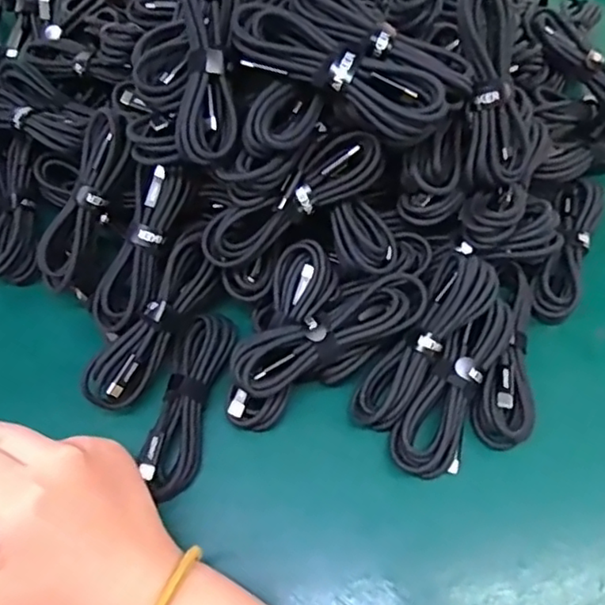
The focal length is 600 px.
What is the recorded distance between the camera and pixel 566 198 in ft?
1.41

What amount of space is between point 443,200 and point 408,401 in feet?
0.40

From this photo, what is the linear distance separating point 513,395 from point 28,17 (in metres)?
0.47

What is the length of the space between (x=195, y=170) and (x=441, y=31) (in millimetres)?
176

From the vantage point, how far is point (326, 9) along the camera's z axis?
323 mm

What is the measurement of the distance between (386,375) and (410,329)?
0.03 m

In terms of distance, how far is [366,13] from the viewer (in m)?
0.33

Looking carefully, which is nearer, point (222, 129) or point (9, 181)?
point (222, 129)

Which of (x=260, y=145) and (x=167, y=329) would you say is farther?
(x=167, y=329)

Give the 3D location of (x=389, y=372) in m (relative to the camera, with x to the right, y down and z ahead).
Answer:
(0.050, 0.039, 0.353)

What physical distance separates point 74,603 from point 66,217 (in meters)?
0.21

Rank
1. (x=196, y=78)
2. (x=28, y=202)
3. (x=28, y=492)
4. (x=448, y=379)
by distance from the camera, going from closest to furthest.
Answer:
1. (x=28, y=492)
2. (x=196, y=78)
3. (x=448, y=379)
4. (x=28, y=202)

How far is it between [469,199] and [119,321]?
0.23 metres

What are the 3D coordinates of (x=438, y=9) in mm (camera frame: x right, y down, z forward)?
(80, -174, 351)

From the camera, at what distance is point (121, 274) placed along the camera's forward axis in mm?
354

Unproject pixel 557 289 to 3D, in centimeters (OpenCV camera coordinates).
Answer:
(16.9, -1.0, 41.1)

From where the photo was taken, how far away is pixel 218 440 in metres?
0.36

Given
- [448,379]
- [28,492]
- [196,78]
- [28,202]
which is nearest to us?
[28,492]

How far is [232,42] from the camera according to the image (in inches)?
12.32

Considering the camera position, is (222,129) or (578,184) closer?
(222,129)

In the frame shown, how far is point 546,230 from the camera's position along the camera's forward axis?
1.195 feet

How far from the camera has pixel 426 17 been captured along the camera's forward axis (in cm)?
35.0

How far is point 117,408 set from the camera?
13.64 inches
